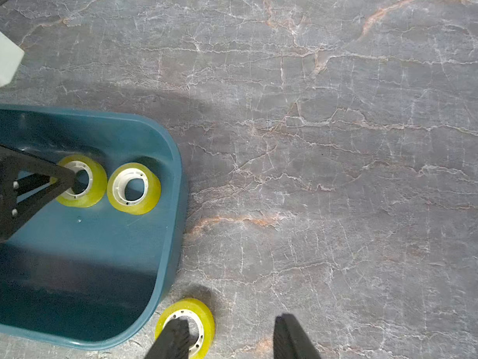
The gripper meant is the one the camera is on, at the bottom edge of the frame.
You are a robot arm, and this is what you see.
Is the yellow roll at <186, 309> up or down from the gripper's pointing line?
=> down
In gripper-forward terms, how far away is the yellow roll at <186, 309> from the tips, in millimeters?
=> 96 mm
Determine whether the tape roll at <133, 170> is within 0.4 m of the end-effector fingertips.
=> yes
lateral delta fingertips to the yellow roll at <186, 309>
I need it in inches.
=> 1.6 in to the left
